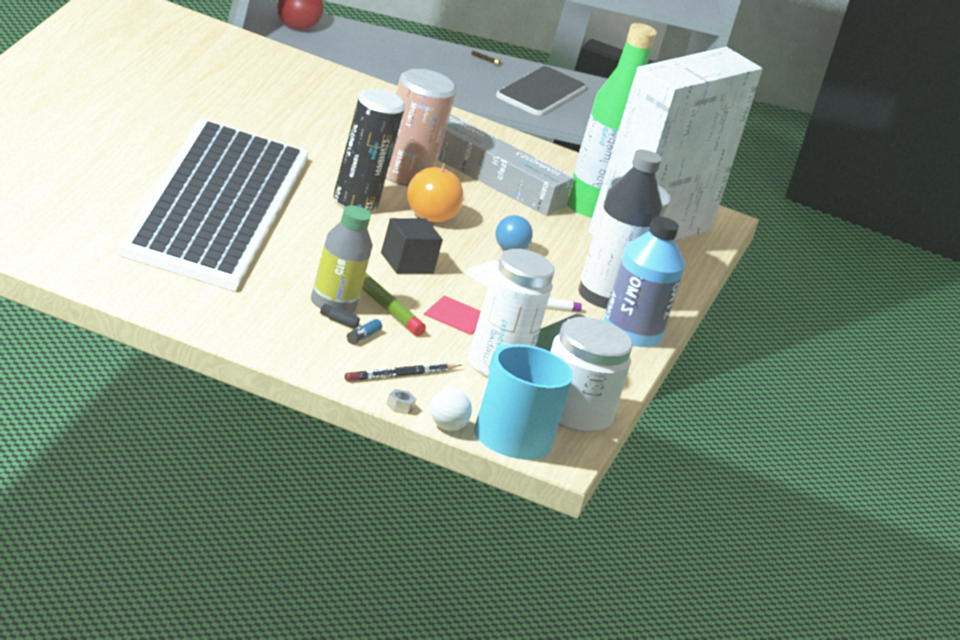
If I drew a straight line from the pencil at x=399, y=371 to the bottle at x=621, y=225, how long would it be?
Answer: 0.35 m
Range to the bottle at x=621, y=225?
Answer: 3.96 m
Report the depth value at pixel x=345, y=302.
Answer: 3.83 m
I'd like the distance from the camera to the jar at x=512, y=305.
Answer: 3.75 m
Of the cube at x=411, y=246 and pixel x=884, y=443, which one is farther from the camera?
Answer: pixel x=884, y=443
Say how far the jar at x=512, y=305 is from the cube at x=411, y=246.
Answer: 0.23 m
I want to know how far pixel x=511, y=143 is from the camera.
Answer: 4.32 m
